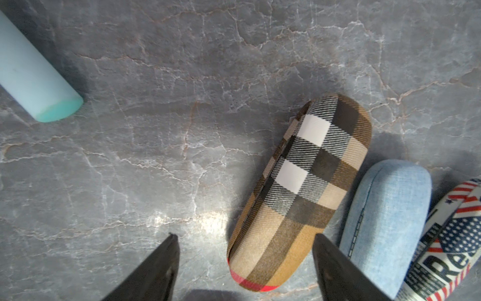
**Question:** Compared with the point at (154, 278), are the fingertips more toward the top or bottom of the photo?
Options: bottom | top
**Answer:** top

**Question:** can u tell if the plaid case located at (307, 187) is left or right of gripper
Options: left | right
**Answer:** right

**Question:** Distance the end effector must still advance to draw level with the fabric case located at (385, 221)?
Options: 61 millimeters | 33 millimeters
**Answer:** 33 millimeters

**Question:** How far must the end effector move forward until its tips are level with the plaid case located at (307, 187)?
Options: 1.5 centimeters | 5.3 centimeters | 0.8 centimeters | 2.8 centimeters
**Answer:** 2.8 centimeters

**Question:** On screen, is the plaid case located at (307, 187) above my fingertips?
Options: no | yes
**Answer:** yes

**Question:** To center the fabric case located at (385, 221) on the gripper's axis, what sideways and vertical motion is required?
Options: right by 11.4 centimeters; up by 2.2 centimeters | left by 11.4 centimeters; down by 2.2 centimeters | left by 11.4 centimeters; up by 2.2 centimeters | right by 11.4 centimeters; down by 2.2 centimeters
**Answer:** right by 11.4 centimeters; down by 2.2 centimeters

